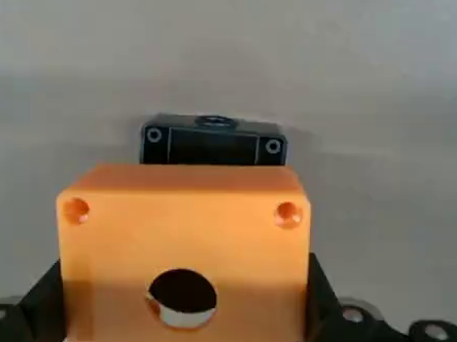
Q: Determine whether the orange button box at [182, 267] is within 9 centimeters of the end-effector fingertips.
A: yes
